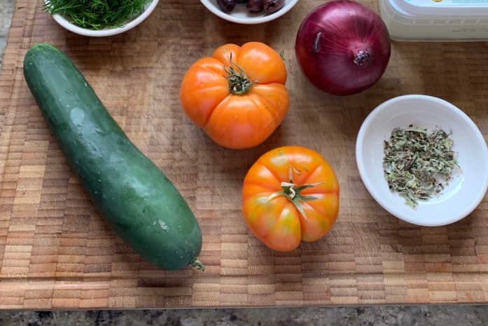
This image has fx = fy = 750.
How much is the width of the orange heirloom tomato near (236, 94)?
Options: 42 mm | 77 mm
-> 77 mm
Does the cucumber stretch wider than 34 mm?
Options: Yes | No
-> Yes
Compared to 40 mm, is the yellow-green tomato near (290, 198) wider?
Options: No | Yes
-> Yes
How long is the cucumber please?
Options: 105 mm | 191 mm | 57 mm
-> 191 mm
